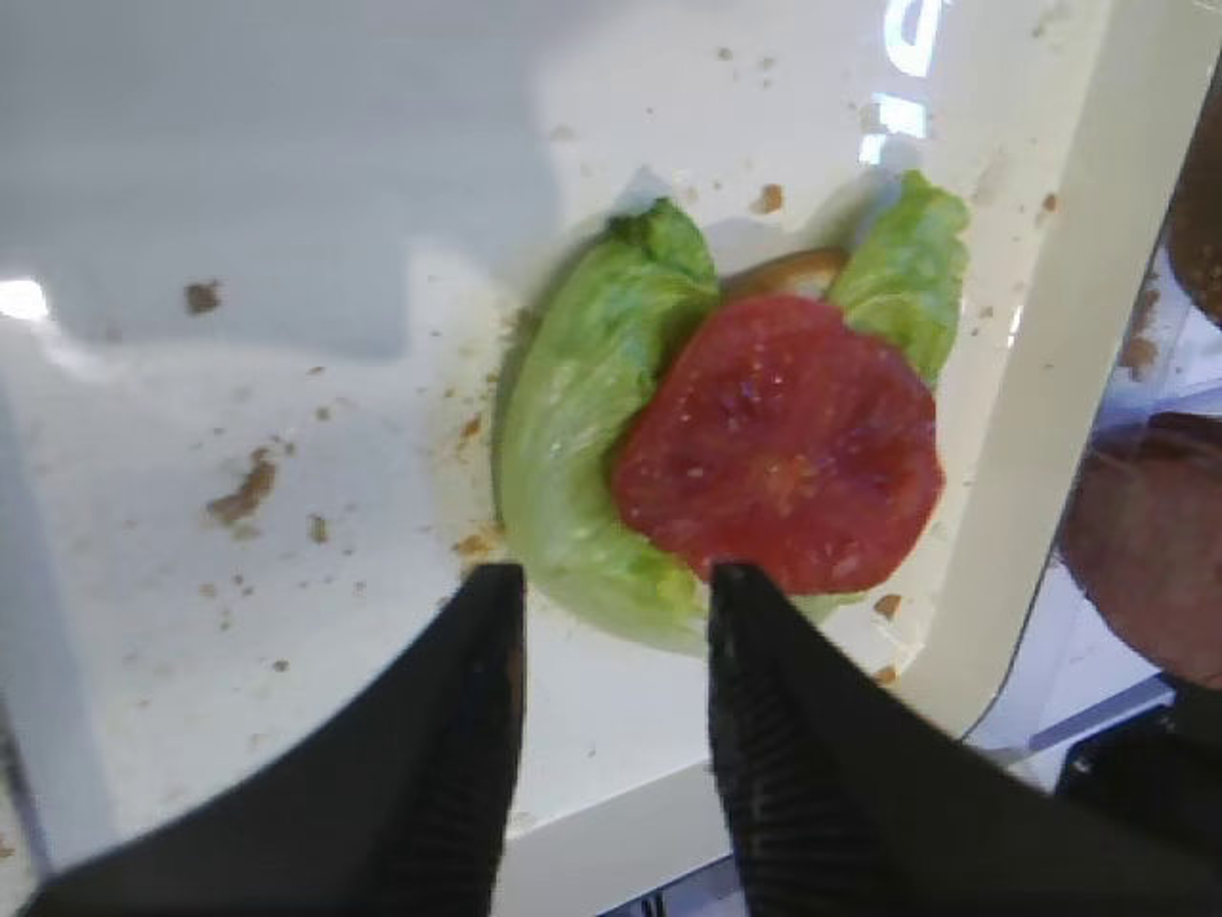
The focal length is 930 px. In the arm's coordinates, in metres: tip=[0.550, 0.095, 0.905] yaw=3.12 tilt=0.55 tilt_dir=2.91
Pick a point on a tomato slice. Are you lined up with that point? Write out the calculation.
Tomato slice: pixel (778, 453)
Going straight down, the gripper lands at: (420, 413)
Offset right in the image ≈ 0.064 m
Offset up in the image ≈ -0.015 m
Image right, in the arm's axes = (cos(yaw), sin(yaw)) = (cos(3.12), sin(3.12)) = (-1.000, 0.022)
Image up, in the arm's axes = (-sin(yaw), cos(yaw)) = (-0.022, -1.000)
Move = offset right × image right + offset up × image up = 0.064 × (-1.000, 0.022) + (-0.015) × (-0.022, -1.000) = (-0.064, 0.016) m
Target = tip + move = (0.550, 0.095) + (-0.064, 0.016) = (0.486, 0.111) m
Distance to move = √((-0.064)² + 0.016²) = 0.066 m
Lined up (within 0.02 m)? 0.066 ≥ 0.02, so no
